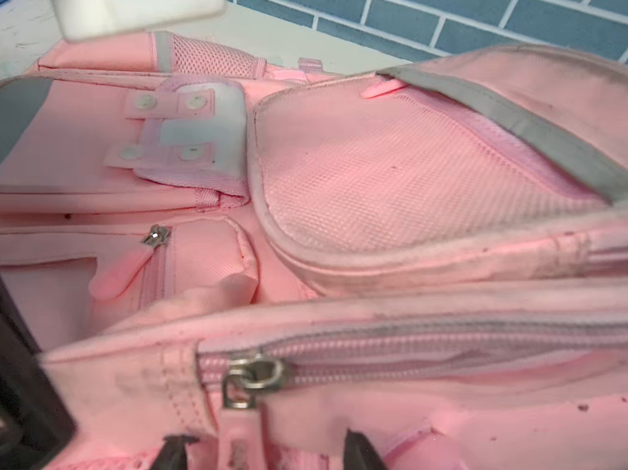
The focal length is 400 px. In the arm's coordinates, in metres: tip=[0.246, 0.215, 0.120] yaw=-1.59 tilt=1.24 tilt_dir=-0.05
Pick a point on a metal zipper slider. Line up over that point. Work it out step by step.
Metal zipper slider: pixel (112, 279)
Spot straight below the gripper: (252, 464)
Error right in the picture ≈ -0.056 m
Error up in the picture ≈ 0.073 m
Picture right, in the arm's axes = (cos(yaw), sin(yaw)) = (cos(-1.59), sin(-1.59)) = (-0.019, -1.000)
Picture up, in the arm's axes = (-sin(yaw), cos(yaw)) = (1.000, -0.019)
Move = error right · picture right + error up · picture up = -0.056 · (-0.019, -1.000) + 0.073 · (1.000, -0.019) = (0.074, 0.055) m
Goal = tip + move = (0.246, 0.215) + (0.074, 0.055) = (0.320, 0.270) m
Distance to move = √(0.074² + 0.055²) = 0.092 m
Already lined up (within 0.02 m)? 0.092 ≥ 0.02, so no
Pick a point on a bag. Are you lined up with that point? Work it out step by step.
Bag: pixel (470, 257)
Spot straight below the gripper: (252, 464)
Error right in the picture ≈ 0.067 m
Error up in the picture ≈ 0.051 m
Picture right, in the arm's axes = (cos(yaw), sin(yaw)) = (cos(-1.59), sin(-1.59)) = (-0.019, -1.000)
Picture up, in the arm's axes = (-sin(yaw), cos(yaw)) = (1.000, -0.019)
Move = error right · picture right + error up · picture up = 0.067 · (-0.019, -1.000) + 0.051 · (1.000, -0.019) = (0.050, -0.068) m
Goal = tip + move = (0.246, 0.215) + (0.050, -0.068) = (0.296, 0.147) m
Distance to move = √(0.050² + (-0.068)²) = 0.084 m
Lined up (within 0.02 m)? 0.084 ≥ 0.02, so no
